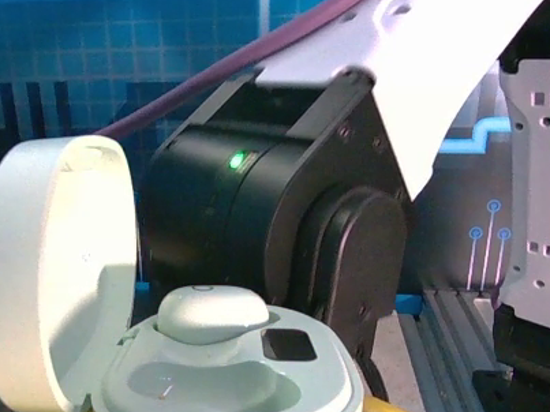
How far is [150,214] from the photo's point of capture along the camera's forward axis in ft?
0.577

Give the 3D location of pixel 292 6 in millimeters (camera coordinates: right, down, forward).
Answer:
(21, -253, 696)

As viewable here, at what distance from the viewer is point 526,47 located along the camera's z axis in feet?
1.083

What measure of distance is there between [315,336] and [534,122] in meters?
0.310

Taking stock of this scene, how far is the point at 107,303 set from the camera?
0.092 meters

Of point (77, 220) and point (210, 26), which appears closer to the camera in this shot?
point (77, 220)

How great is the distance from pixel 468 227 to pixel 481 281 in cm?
8.3

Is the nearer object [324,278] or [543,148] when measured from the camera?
[324,278]

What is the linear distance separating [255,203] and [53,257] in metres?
0.071

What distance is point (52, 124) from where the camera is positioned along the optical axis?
2.488 feet

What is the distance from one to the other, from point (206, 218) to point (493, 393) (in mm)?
478

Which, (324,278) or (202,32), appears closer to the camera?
(324,278)

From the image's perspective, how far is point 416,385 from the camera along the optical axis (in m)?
0.555

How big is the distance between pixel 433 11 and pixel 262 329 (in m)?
0.144

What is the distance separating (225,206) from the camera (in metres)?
0.150

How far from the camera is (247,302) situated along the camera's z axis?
85mm

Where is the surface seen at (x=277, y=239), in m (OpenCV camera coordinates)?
(0.001, 0.009, 0.139)

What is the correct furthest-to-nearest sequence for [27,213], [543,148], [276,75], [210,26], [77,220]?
[210,26]
[543,148]
[276,75]
[77,220]
[27,213]

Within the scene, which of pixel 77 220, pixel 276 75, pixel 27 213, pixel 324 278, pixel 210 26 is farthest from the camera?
pixel 210 26

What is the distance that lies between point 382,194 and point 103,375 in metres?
0.097

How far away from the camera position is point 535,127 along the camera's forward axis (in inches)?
13.52

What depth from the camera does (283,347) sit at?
0.077m

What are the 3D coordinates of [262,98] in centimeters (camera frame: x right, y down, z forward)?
(-0.4, -3.6, 18.1)
